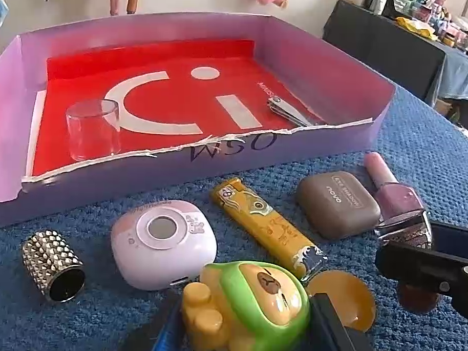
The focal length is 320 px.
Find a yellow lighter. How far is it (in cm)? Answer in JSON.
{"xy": [264, 227], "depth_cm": 17.5}
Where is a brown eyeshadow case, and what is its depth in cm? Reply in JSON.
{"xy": [336, 206], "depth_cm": 18.4}
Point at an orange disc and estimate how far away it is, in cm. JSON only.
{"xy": [349, 304], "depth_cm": 13.8}
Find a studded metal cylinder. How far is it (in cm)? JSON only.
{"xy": [52, 265], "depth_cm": 12.0}
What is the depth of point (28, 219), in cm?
15.6
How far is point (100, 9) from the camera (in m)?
0.89
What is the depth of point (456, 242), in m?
0.14
